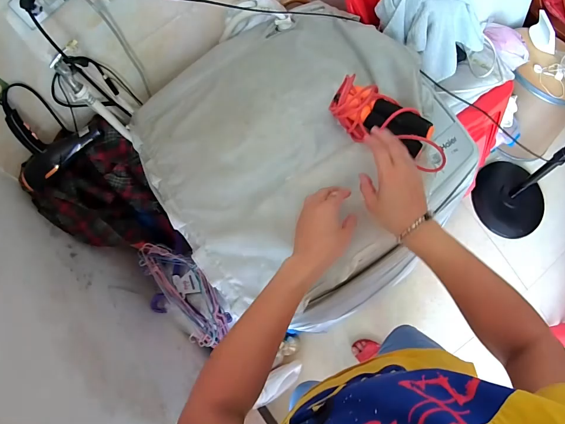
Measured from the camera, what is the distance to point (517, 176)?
1.35 metres

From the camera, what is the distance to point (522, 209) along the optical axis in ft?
4.31

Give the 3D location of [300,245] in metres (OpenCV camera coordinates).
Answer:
(0.023, 0.044, 0.467)

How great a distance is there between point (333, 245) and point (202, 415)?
0.27m

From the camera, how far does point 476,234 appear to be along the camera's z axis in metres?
1.40

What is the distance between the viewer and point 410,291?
1301 millimetres

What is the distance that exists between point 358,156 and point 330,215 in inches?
7.10

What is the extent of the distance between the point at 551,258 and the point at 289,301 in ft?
4.63

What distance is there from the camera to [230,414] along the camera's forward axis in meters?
0.34

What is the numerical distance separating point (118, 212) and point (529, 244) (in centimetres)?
159.2

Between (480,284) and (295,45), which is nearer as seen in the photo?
(480,284)

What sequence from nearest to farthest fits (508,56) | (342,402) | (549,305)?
(342,402) → (508,56) → (549,305)

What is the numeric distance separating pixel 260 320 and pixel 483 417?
10.32 inches

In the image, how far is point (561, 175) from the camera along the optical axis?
4.324ft

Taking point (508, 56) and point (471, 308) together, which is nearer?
point (471, 308)

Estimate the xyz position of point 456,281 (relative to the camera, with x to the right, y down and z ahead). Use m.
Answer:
(0.220, 0.085, 0.411)

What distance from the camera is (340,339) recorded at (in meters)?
1.36

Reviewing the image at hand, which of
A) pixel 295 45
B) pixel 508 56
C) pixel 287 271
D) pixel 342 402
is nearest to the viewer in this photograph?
pixel 342 402

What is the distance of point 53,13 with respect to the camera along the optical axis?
53.3 cm

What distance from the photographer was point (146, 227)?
1107 mm

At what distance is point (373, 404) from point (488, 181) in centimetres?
140.5

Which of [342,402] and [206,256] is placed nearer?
[342,402]

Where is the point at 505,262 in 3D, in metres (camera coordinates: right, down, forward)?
(0.953, 0.197, 1.321)
